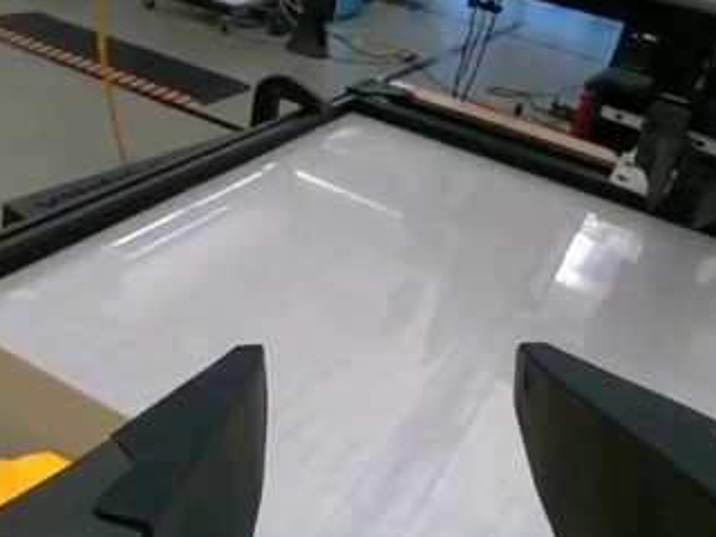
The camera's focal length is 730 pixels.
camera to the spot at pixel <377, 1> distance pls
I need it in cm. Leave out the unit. 561.4
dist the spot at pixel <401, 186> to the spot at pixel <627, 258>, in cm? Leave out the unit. 20.0
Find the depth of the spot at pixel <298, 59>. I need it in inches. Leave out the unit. 160.7
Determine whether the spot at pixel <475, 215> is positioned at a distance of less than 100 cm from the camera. yes
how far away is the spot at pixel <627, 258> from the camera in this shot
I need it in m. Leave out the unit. 0.613
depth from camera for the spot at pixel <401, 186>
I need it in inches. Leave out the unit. 25.8
